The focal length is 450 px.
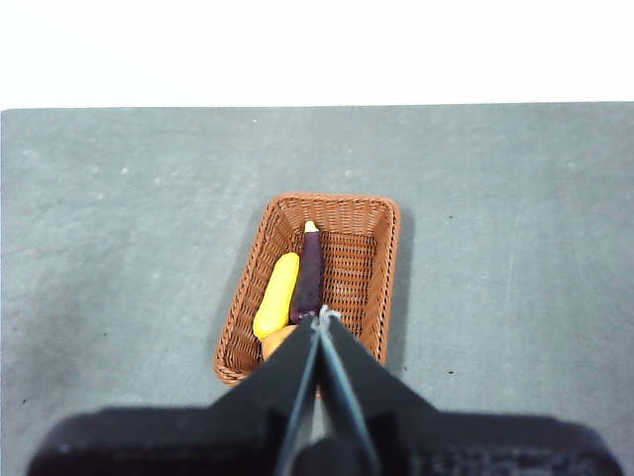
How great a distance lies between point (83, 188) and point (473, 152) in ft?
2.230

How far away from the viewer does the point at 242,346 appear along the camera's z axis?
20.96 inches

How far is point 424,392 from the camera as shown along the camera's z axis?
0.520m

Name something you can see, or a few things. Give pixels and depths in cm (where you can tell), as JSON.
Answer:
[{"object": "tan-orange potato", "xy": [274, 340]}, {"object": "long dark purple eggplant", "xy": [308, 273], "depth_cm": 57.7}, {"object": "reddish-brown wicker basket", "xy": [381, 243], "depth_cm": 60.9}]

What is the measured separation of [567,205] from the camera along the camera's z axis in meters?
0.657

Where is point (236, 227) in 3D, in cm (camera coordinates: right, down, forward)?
(-14.0, -1.4, 70.3)

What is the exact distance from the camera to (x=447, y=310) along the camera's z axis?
0.578 m

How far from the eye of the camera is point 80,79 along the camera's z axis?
914 millimetres

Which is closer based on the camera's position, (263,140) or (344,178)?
(344,178)

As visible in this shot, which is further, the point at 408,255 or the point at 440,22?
the point at 440,22

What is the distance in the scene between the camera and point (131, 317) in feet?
2.049

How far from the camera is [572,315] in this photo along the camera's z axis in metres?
0.554

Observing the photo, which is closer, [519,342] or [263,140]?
[519,342]

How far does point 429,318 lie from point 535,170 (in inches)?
12.47

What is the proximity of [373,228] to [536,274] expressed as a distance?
0.223 meters

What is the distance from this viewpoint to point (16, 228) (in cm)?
75.4

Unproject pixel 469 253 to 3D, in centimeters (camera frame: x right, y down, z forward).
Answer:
(20.2, 2.3, 62.7)

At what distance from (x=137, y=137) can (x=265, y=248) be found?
443 mm
